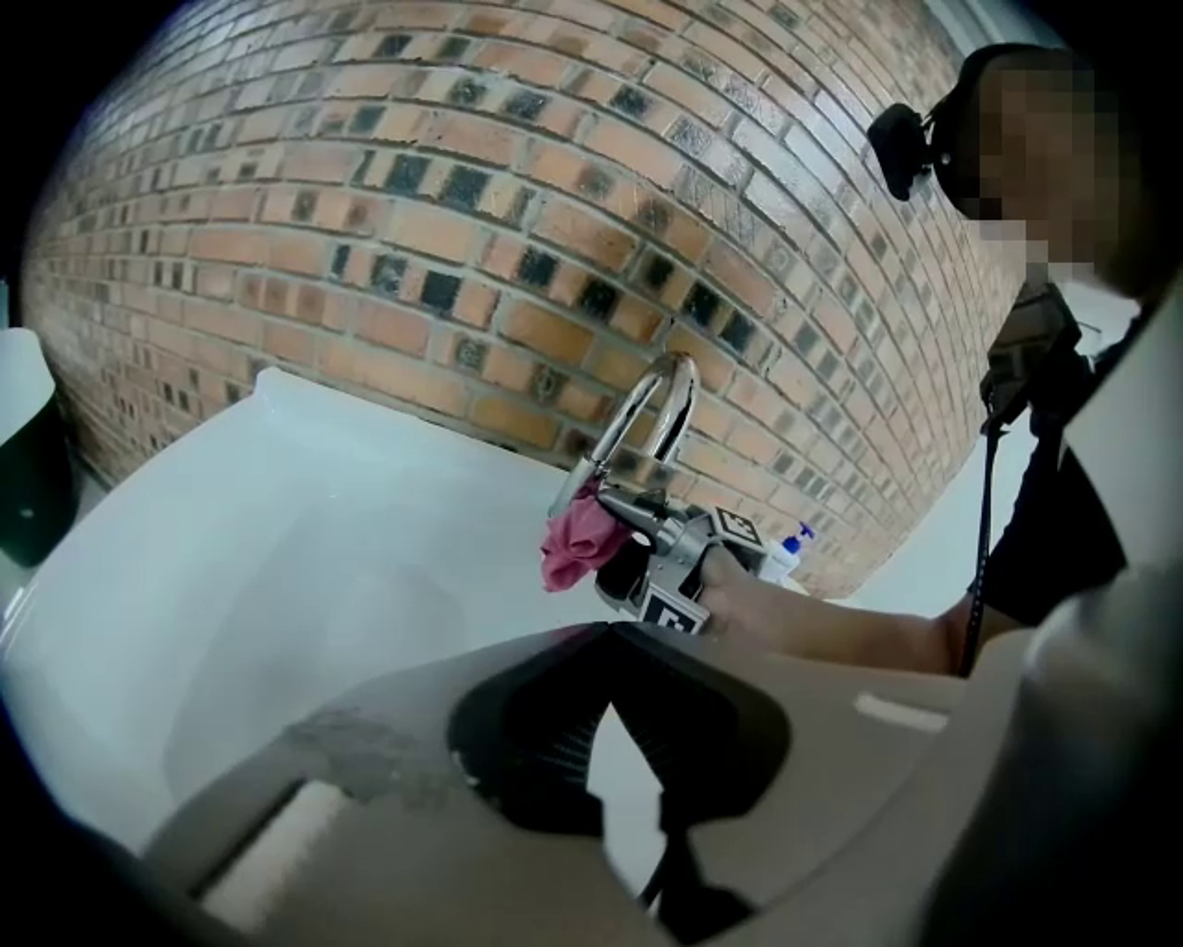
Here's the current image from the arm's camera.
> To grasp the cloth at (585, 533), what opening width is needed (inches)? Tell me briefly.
Width-wise, the cloth at (585, 533) comes in at 3.8 in.
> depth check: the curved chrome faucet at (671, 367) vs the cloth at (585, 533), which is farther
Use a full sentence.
Of the two, the curved chrome faucet at (671, 367) and the cloth at (585, 533), the farther is the cloth.
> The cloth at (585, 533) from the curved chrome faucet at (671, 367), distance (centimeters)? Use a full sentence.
Going straight from the cloth at (585, 533) to the curved chrome faucet at (671, 367) covers 17.9 cm.
